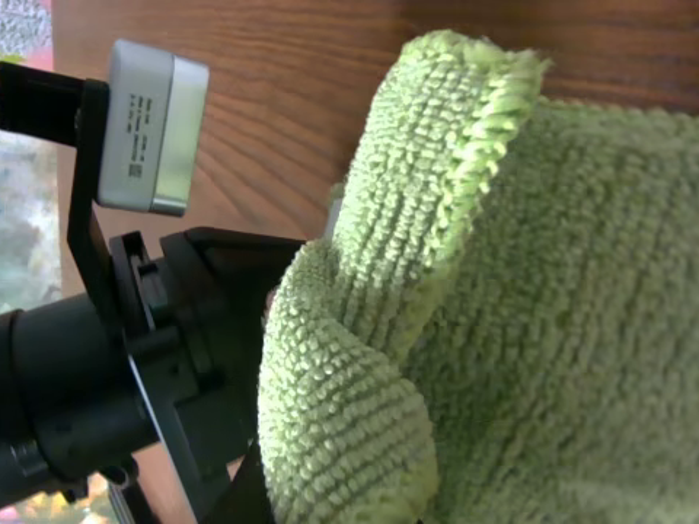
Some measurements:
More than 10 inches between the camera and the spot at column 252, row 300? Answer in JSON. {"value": false}
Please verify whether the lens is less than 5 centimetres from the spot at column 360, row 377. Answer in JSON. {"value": false}
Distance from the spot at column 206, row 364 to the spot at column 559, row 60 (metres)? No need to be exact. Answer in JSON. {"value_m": 0.13}
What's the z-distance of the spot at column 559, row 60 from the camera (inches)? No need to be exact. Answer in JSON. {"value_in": 6}
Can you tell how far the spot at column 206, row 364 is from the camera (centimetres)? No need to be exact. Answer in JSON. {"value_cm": 12}
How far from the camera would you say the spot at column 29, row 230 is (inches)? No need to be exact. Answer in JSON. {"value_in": 37}
